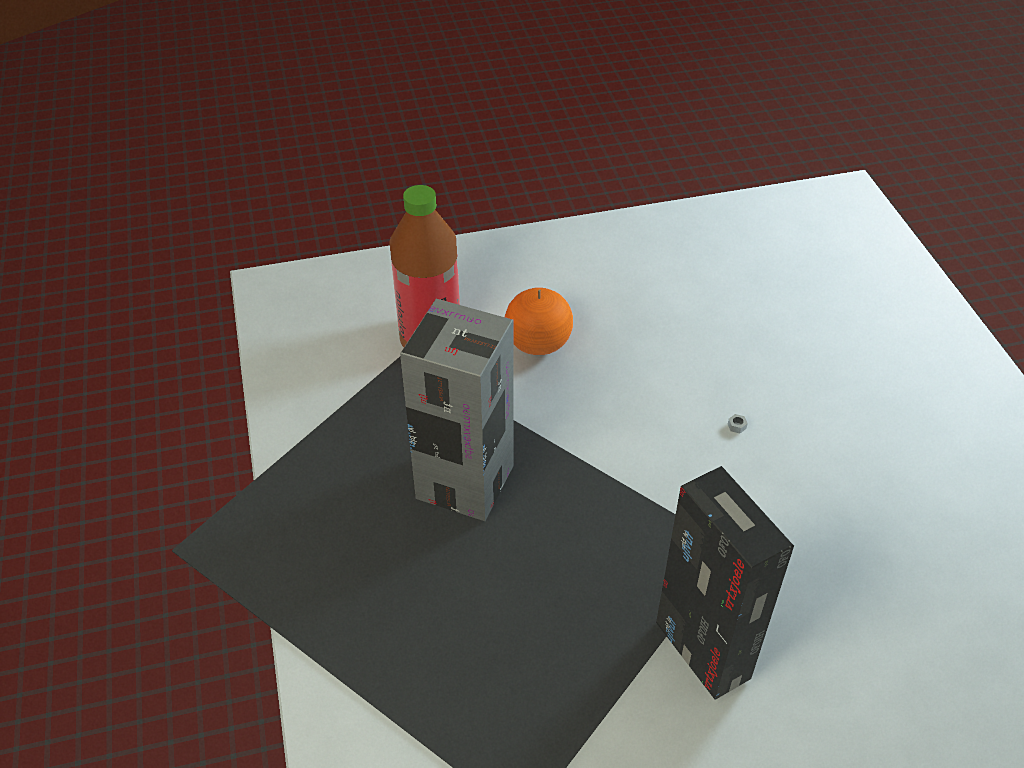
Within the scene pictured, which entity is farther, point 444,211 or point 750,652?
point 444,211

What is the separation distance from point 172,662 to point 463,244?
35.11 inches

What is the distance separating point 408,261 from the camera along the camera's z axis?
41.27 inches

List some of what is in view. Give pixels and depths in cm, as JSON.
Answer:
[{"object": "box", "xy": [460, 407], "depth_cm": 89.3}, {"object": "bottle", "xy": [422, 260], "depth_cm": 104.6}]

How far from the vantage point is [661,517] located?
3.279 feet

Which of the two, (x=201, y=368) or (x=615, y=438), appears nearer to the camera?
(x=615, y=438)

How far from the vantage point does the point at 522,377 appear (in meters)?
1.121

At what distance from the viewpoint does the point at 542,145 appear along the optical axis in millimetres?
2665

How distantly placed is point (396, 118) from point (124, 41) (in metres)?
0.846

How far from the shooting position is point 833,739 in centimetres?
85.8

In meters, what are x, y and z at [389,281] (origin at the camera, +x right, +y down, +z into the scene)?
(-0.135, -0.113, 1.220)

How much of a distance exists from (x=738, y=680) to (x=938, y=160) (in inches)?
81.81

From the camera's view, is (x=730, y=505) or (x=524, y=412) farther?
(x=524, y=412)

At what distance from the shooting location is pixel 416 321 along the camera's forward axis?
110.4 centimetres

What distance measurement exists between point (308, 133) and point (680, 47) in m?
1.028

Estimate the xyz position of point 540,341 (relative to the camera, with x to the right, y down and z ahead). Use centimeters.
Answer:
(2.8, -4.2, 110.3)

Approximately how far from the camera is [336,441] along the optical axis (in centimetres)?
106.1

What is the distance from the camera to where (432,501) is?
39.60 inches
